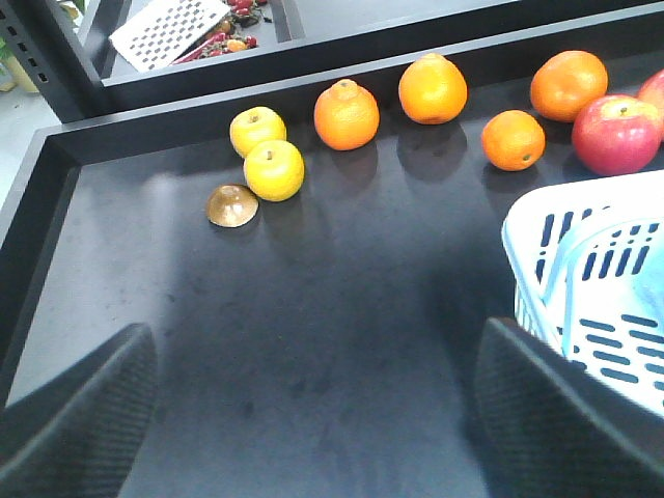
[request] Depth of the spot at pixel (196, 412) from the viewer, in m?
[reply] Roughly 0.527 m.
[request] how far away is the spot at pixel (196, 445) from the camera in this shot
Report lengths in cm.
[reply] Roughly 50.6 cm.
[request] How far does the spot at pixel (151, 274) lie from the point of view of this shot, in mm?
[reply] Roughly 657 mm.
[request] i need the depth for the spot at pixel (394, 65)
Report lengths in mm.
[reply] Roughly 748 mm.
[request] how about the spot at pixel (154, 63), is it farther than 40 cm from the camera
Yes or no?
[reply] Yes.
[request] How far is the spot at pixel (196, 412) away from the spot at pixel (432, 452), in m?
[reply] Roughly 0.235 m.
